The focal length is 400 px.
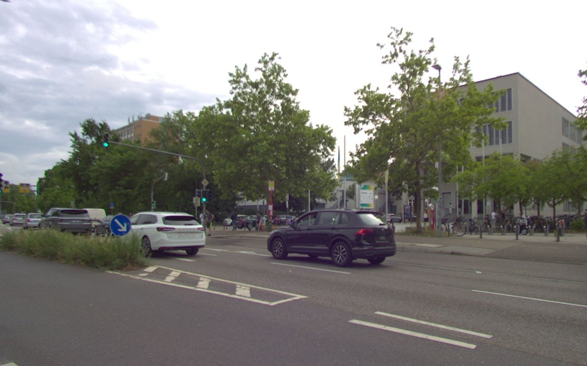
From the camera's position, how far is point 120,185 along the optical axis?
59213 millimetres

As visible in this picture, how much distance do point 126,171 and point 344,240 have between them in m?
64.8

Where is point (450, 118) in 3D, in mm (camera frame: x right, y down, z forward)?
(7537, -3032, 19202)

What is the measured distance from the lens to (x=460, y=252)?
552 inches

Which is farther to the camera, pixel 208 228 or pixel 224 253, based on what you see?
pixel 224 253

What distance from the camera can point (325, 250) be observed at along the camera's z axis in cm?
1139

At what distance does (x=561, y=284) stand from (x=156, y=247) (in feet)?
35.9

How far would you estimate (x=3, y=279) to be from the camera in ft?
29.0

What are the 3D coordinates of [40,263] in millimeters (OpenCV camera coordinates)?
(-7318, 2261, 11769)

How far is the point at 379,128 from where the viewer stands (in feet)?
71.6

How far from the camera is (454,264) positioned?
11.5m

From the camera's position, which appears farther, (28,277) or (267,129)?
(267,129)

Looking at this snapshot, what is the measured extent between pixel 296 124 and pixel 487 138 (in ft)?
41.8

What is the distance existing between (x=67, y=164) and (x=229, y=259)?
2839 inches

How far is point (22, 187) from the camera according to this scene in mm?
79629

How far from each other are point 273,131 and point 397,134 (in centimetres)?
1181

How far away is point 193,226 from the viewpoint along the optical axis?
12.6 m

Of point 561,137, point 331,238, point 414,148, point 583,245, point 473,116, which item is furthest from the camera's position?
point 561,137

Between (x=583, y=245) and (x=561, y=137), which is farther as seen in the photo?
(x=561, y=137)

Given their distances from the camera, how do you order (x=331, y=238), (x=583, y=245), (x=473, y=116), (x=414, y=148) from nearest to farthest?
(x=331, y=238)
(x=583, y=245)
(x=473, y=116)
(x=414, y=148)

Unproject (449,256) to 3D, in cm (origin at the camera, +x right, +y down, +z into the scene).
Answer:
(533, 244, 1342)

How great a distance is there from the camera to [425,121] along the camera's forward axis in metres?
19.4

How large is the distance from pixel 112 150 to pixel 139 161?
2039cm
